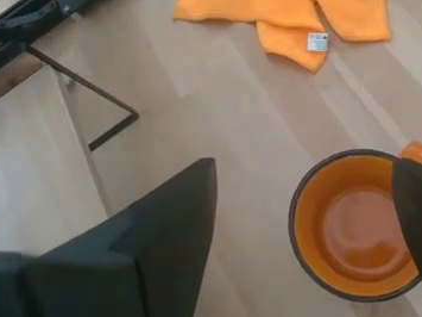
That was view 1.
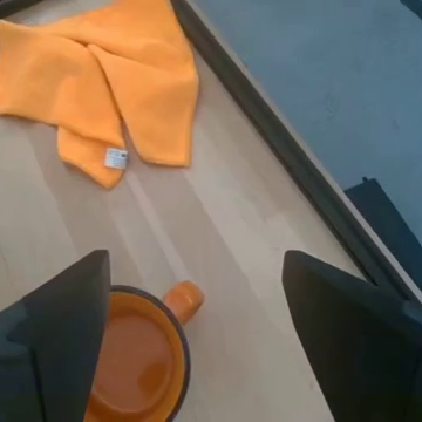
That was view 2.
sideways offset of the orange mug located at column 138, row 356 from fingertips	Left by 3 centimetres.
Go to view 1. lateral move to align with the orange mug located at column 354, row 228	Right by 7 centimetres.
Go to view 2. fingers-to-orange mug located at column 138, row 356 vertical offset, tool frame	Down by 19 centimetres.
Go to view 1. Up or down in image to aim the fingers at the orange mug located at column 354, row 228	Down.
